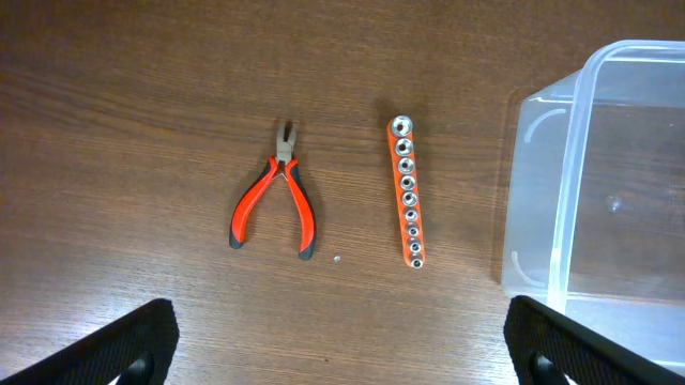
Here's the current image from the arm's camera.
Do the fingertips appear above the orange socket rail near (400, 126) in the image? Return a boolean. False.
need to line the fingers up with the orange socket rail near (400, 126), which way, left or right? Right, no doubt.
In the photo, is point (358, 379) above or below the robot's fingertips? Point (358, 379) appears below the robot's fingertips in the photo.
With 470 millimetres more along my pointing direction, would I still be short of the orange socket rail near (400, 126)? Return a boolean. False
